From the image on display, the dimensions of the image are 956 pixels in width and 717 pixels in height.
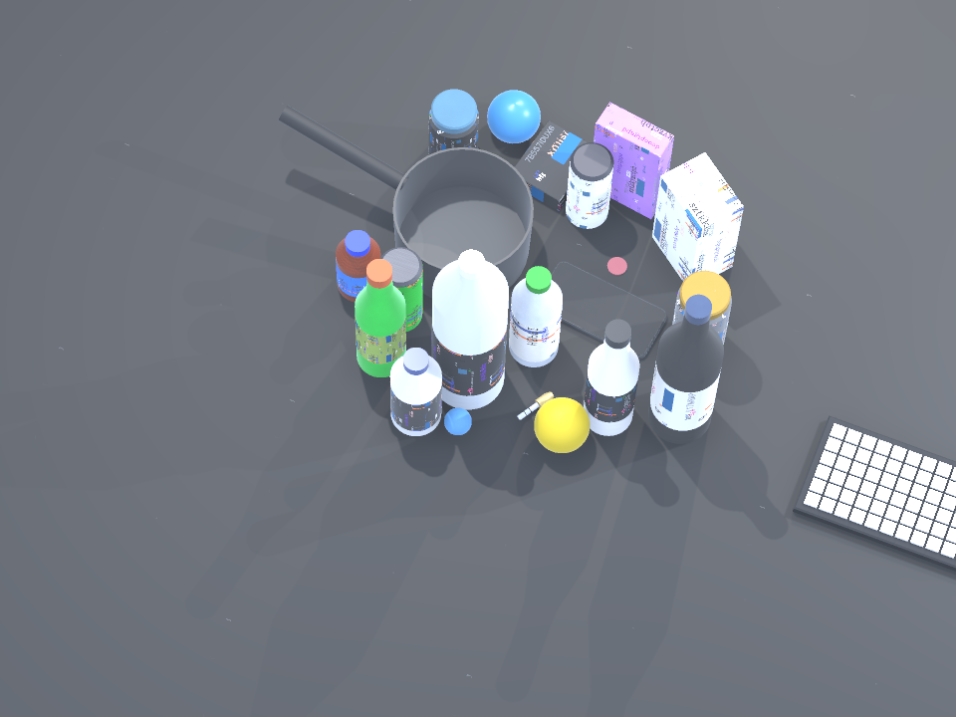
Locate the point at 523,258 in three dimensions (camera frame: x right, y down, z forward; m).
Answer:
(0.055, -0.122, 4.026)

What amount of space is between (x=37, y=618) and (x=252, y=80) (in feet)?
2.493

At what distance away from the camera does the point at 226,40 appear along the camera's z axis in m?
4.196

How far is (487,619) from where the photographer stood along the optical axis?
3.873 metres

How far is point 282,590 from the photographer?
388.4 cm

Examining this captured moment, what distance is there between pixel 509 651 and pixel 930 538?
517mm

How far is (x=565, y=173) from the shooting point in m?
4.091

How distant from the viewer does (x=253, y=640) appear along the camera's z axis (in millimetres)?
3857

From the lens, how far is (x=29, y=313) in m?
4.030

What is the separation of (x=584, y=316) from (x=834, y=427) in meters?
0.333

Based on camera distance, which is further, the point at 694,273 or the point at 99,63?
the point at 99,63

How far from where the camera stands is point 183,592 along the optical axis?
3.881 metres

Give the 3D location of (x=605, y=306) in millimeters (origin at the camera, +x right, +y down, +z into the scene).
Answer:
(156, -64, 4038)

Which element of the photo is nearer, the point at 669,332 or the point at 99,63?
the point at 669,332

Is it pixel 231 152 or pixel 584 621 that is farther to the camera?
pixel 231 152

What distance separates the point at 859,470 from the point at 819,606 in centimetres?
17.7

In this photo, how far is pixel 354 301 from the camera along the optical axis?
4.042 metres
